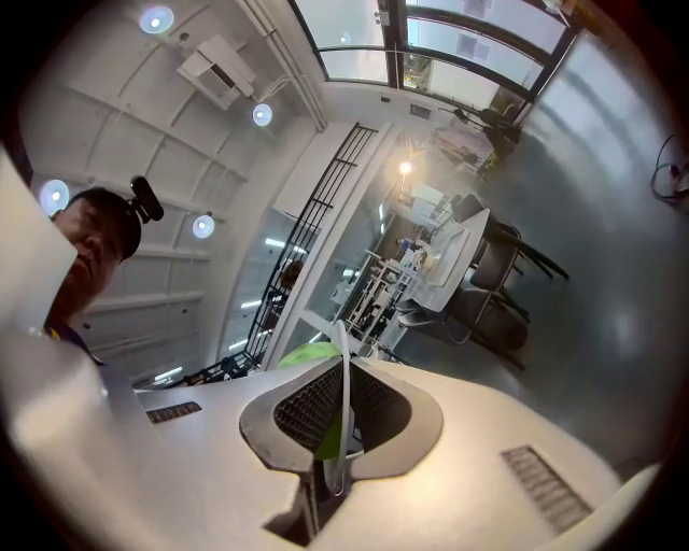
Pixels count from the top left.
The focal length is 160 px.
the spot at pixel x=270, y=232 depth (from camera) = 5.35 m.
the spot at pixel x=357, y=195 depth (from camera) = 3.59 m.
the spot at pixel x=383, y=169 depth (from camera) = 3.90 m.
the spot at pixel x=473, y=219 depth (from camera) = 0.84 m.
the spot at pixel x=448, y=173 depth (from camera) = 3.51 m.
